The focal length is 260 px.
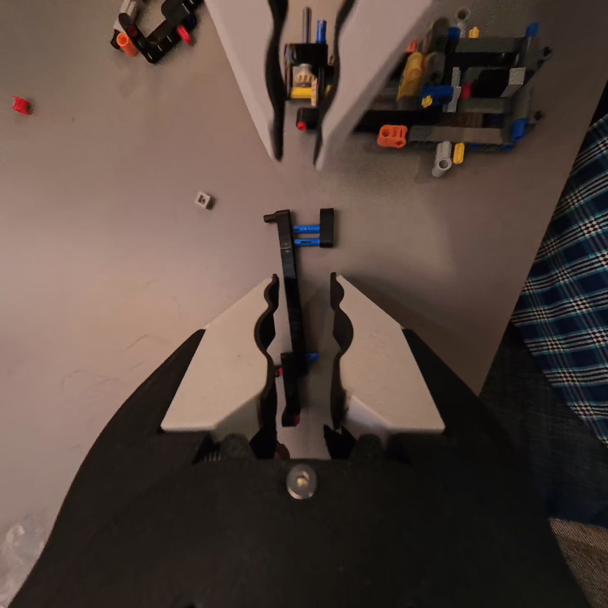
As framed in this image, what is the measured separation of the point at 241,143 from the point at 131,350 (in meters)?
0.157

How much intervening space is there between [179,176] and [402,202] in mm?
143

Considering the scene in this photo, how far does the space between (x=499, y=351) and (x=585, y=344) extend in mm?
41

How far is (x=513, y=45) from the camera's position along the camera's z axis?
0.435 feet

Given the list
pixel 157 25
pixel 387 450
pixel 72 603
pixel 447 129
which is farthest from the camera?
pixel 157 25

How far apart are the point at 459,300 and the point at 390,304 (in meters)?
0.040

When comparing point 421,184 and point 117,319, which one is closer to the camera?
point 421,184

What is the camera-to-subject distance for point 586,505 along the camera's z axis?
0.539 feet

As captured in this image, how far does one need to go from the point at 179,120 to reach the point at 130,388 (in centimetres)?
18.3

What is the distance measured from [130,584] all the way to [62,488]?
23.5cm

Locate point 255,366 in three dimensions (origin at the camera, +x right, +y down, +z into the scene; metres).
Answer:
(-0.015, 0.019, 0.079)

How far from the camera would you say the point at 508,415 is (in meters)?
0.170

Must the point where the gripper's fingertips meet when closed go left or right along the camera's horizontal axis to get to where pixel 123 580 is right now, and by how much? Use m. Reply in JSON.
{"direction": "left", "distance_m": 0.027}

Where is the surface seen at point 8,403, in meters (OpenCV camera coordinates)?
(-0.220, 0.074, 0.190)

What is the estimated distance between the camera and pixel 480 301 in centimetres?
15.0

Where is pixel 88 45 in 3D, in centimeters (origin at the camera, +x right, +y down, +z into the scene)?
(-14.2, -17.0, 16.8)

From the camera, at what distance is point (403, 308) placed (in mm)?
156

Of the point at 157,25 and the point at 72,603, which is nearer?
the point at 72,603

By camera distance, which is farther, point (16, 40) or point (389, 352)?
point (16, 40)

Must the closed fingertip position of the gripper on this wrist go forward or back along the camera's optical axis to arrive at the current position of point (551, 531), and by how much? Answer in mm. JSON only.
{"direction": "back", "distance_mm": 105}

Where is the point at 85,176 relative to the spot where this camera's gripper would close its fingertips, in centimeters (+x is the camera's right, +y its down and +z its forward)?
(-14.9, -7.1, 2.2)

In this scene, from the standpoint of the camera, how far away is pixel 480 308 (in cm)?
15.0

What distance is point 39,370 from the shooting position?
0.186 metres

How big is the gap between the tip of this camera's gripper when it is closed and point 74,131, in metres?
0.186

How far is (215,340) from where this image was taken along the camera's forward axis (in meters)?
0.089

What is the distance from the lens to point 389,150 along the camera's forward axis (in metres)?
0.151

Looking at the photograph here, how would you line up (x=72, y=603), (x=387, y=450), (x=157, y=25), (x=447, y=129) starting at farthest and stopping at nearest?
(x=157, y=25) > (x=447, y=129) > (x=387, y=450) > (x=72, y=603)
